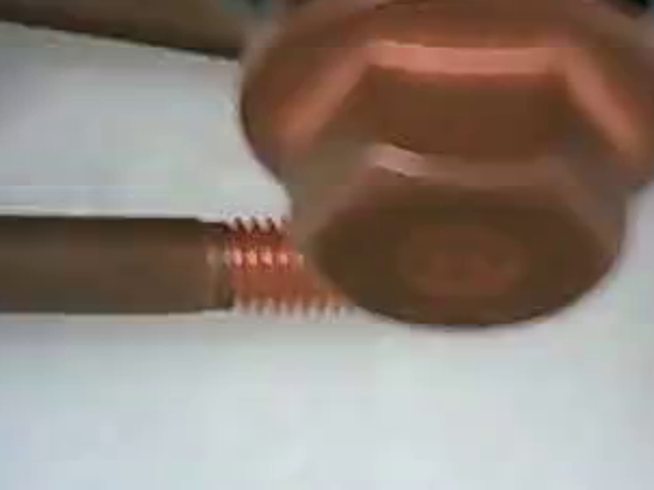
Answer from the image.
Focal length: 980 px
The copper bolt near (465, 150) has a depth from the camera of 0.07 m.
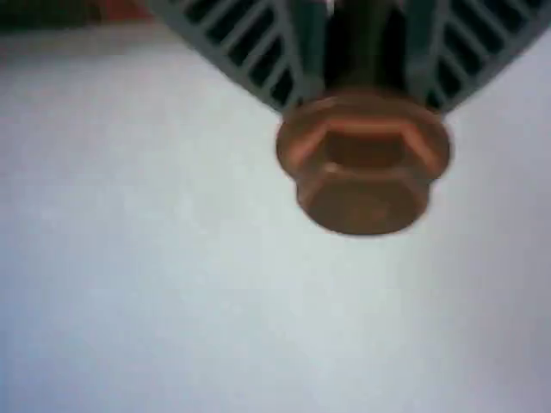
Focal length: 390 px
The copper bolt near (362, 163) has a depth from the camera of 0.06 m.
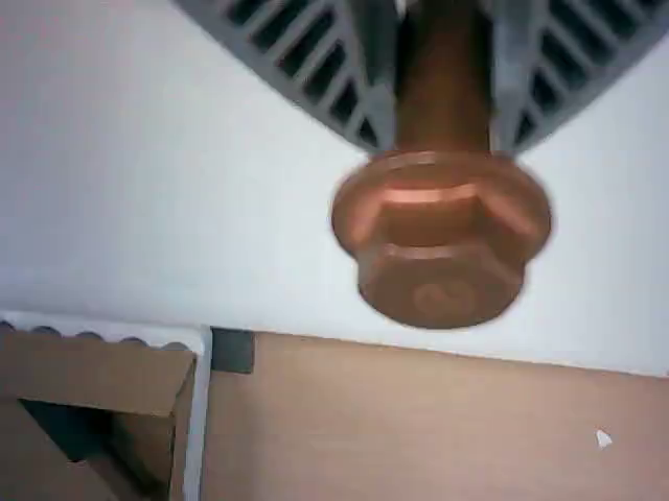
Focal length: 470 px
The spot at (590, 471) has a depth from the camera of 0.31 m.
